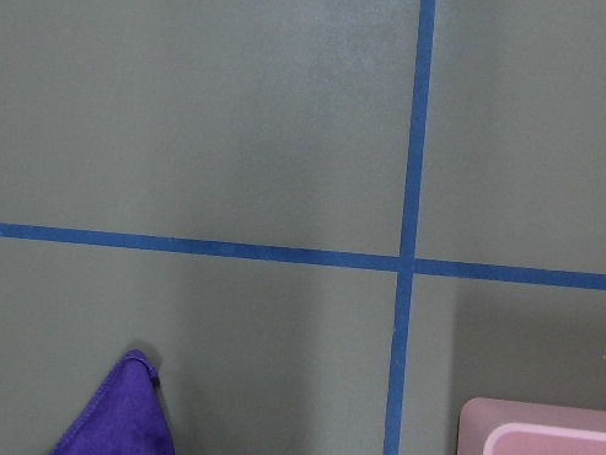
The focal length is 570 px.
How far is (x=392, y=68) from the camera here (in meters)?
0.392

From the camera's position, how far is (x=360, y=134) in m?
0.390

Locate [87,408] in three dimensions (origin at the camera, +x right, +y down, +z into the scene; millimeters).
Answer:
(-149, 126, 386)

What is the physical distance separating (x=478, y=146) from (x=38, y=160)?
31.0 cm

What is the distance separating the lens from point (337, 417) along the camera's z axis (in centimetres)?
37.6

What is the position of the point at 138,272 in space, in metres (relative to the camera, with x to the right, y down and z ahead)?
(-0.116, 0.032, 0.395)

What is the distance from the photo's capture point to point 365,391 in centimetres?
37.6

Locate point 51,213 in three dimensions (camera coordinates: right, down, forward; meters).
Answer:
(-0.182, -0.010, 0.403)

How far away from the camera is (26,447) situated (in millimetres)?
393

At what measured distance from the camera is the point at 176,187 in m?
0.397

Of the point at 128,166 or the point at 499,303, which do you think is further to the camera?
the point at 128,166

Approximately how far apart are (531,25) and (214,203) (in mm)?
243

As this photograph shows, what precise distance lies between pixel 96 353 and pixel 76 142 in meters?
0.153

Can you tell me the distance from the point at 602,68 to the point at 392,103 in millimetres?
136

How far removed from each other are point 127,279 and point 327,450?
0.180 meters

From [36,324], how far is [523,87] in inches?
14.69

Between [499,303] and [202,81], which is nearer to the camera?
[499,303]

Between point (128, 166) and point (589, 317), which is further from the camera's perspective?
point (128, 166)

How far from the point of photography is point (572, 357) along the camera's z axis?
14.44 inches

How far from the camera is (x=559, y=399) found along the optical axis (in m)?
0.365

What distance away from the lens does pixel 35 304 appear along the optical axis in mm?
399
